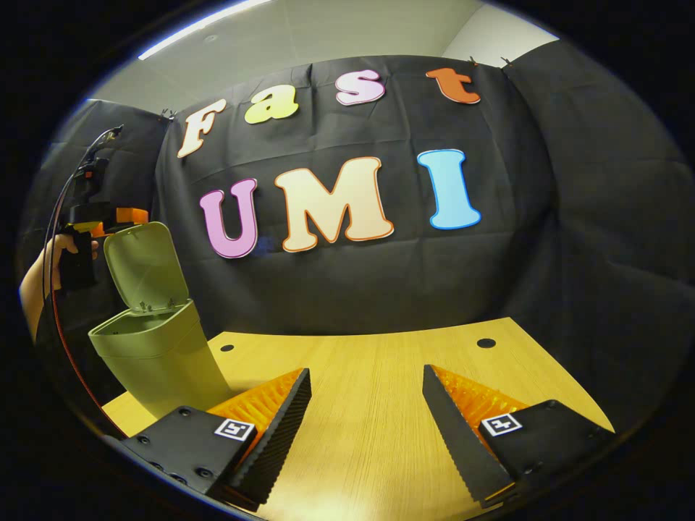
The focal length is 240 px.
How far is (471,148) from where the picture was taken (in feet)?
2.079

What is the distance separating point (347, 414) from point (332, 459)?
0.125 m

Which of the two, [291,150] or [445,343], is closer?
[445,343]

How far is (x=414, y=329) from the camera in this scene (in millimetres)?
730

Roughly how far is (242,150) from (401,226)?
2.229 ft

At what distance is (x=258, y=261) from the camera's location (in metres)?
0.793

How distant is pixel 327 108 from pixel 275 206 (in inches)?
18.42

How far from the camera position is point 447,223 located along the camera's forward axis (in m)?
0.669

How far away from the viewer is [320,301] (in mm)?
771

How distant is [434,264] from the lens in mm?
691

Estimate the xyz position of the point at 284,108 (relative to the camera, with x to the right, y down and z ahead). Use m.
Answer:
(-0.251, -0.682, 0.733)

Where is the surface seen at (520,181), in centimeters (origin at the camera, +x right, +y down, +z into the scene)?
(57.6, -32.7, 61.3)

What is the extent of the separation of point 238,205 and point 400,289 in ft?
2.151

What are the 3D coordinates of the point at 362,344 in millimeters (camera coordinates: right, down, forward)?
(44, 286, 676)

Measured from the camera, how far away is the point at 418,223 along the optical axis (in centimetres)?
68.5

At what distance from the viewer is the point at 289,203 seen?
75.6cm

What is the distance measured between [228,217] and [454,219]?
77.3 centimetres

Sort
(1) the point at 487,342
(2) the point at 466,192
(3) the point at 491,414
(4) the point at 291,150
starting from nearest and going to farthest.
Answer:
1. (3) the point at 491,414
2. (1) the point at 487,342
3. (2) the point at 466,192
4. (4) the point at 291,150

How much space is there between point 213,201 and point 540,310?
132.8 centimetres

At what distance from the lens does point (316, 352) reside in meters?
0.657

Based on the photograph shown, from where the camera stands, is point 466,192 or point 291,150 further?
point 291,150

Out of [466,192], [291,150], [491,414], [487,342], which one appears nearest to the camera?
[491,414]

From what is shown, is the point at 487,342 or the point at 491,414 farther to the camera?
the point at 487,342
